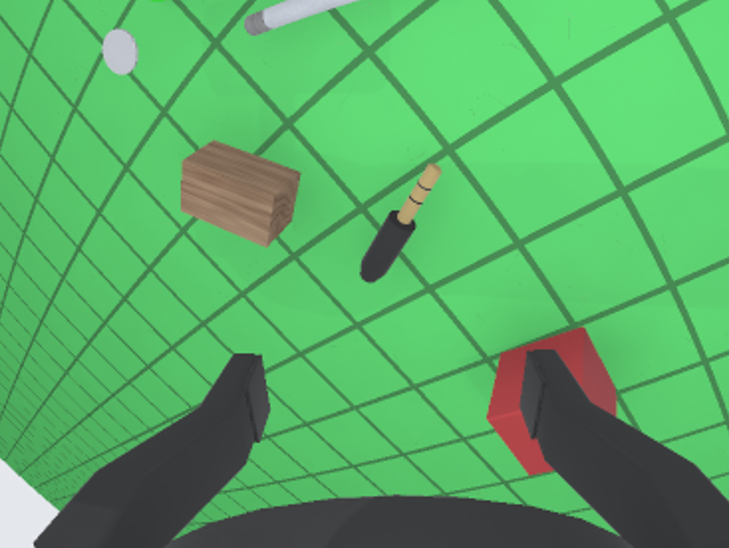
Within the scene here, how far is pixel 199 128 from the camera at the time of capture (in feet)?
0.759

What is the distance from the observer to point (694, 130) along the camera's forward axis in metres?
0.154

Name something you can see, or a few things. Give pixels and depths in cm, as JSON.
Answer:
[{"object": "coin", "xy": [120, 52], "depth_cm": 21.8}, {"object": "block", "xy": [239, 191], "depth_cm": 21.2}, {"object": "cube", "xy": [509, 388], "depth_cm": 21.8}, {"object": "plug", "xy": [396, 229], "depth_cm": 21.1}]

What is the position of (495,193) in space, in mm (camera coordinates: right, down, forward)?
(53, -33, 200)

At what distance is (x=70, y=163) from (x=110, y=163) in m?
0.039

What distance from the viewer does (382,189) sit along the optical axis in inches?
8.58

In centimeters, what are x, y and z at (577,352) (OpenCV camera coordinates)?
(9.4, 3.4, 20.7)

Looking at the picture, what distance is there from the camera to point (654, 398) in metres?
0.226

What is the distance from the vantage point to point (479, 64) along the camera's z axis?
17.3 cm

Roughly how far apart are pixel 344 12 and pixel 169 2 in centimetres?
8.6

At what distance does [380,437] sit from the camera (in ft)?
1.055

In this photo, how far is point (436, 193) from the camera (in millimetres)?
210

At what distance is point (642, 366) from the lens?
219 mm

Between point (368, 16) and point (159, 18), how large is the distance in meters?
0.102
